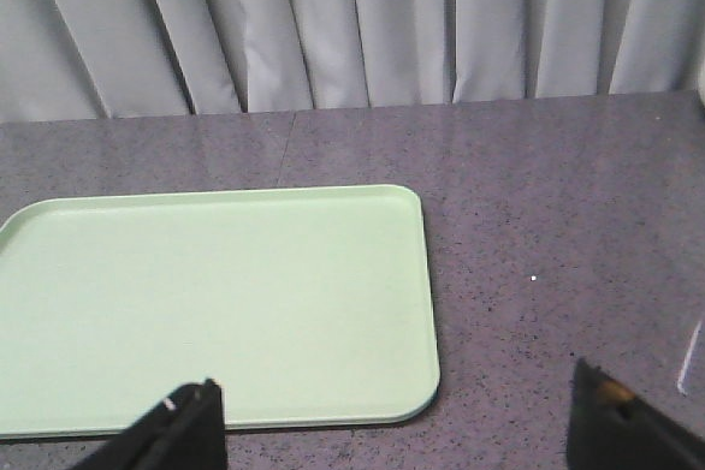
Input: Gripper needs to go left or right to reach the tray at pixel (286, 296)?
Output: Looks like left.
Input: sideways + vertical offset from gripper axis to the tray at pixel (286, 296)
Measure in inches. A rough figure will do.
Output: Move the gripper 3 inches left and 5 inches down.
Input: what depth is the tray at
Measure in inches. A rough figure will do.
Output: Approximately 18 inches.
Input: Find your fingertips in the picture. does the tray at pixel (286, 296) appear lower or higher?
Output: The tray at pixel (286, 296) is higher in the picture.
